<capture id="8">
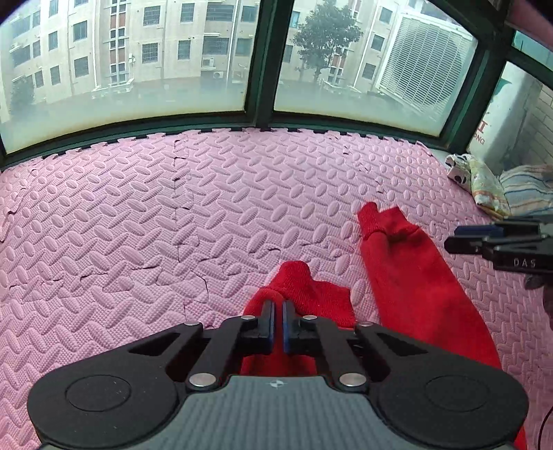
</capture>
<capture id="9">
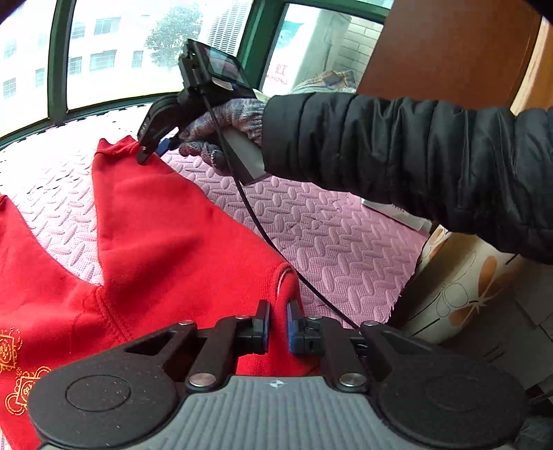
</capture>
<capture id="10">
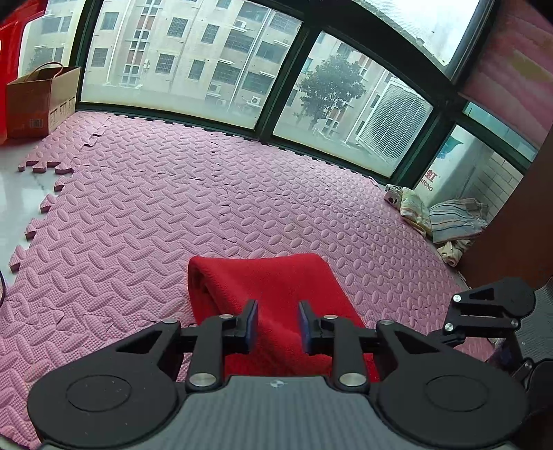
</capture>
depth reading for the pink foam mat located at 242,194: 46.7 cm
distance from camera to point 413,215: 71.7 cm
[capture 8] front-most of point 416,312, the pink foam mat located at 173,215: point 416,312
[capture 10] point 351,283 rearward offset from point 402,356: 33.0 cm
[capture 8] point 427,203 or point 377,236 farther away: point 427,203
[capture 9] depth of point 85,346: 14.5 cm
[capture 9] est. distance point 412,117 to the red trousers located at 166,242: 25.8 cm
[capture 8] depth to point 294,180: 35.0 cm
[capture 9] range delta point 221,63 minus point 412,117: 7.0 cm
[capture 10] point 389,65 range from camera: 61.1 cm
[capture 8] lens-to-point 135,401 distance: 4.6 cm
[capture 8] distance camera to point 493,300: 26.4 cm
